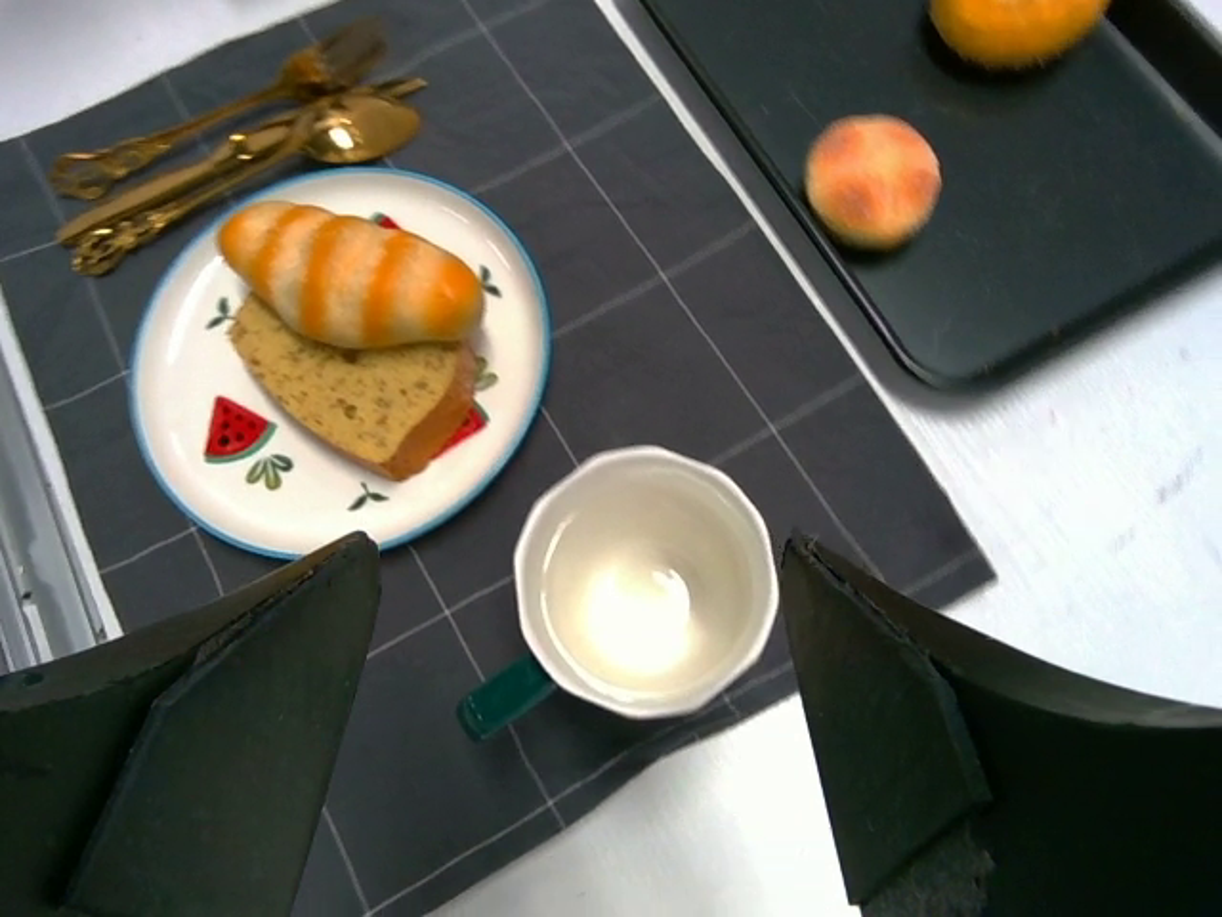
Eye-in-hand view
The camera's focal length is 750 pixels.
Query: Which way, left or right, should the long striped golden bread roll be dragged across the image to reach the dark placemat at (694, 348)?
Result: Right
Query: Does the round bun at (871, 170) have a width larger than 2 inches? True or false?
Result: True
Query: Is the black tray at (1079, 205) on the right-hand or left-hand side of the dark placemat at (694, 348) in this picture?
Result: Right
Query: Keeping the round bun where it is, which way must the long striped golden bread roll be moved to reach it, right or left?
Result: Right
